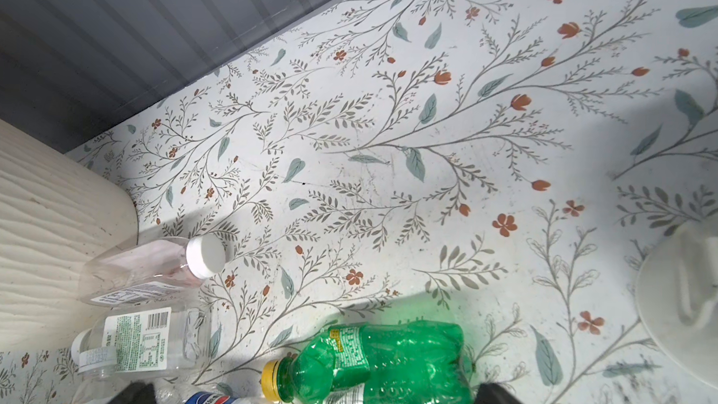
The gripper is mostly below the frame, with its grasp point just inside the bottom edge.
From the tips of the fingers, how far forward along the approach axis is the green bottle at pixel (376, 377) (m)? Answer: 0.090m
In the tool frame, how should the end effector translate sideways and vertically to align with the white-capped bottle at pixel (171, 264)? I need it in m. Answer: Left by 0.147m, down by 0.097m
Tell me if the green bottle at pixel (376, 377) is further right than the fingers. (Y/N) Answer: Y
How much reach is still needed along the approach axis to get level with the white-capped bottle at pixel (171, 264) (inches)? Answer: 8.1in
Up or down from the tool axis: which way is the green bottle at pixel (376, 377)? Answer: Down
